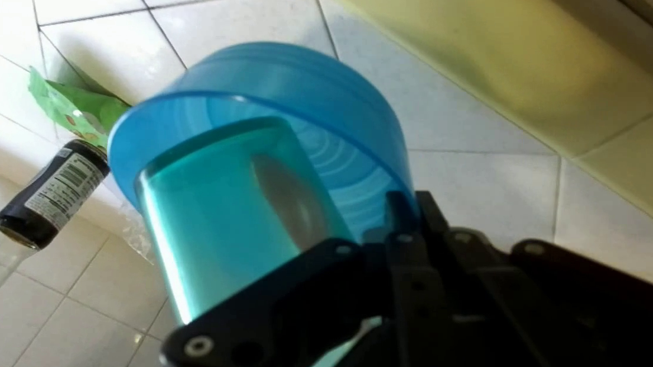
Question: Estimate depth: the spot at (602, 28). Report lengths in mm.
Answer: roughly 173 mm

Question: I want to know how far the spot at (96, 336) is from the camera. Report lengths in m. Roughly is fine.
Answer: roughly 0.53 m

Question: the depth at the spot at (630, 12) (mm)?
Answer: roughly 166 mm

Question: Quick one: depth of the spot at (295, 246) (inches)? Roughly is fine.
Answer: roughly 6 in

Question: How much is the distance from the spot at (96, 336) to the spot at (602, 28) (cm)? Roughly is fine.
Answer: roughly 59 cm

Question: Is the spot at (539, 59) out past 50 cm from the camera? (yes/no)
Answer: no

